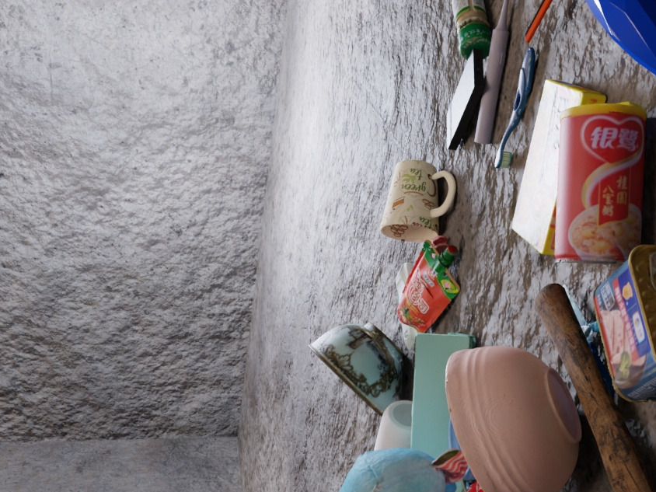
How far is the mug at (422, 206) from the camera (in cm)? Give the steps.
Endpoints: (427, 162), (408, 242)
Physical size ≈ 11.2 cm
Apparent size = √((427 - 408)² + (242 - 162)²) = 82 px
Focal length ≈ 710 px
Depth = focal length · physical size / apparent size = 710 · 11.2 / 82 = 97.0 cm
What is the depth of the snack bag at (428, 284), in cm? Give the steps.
Endpoints: (445, 236), (404, 324)
Physical size ≈ 13.0 cm
Apparent size = √((445 - 404)² + (324 - 236)²) = 97 px
Depth = focal length · physical size / apparent size = 710 · 13.0 / 97 = 95.2 cm
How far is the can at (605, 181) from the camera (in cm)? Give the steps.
Endpoints: (606, 102), (598, 261)
Physical size ≈ 12.6 cm
Apparent size = √((606 - 598)² + (261 - 102)²) = 159 px
Depth = focal length · physical size / apparent size = 710 · 12.6 / 159 = 56.3 cm
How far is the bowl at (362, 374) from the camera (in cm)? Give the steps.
Endpoints: (326, 331), (396, 398)
Physical size ≈ 14.9 cm
Apparent size = √((396 - 326)² + (398 - 331)²) = 97 px
Depth = focal length · physical size / apparent size = 710 · 14.9 / 97 = 109.1 cm
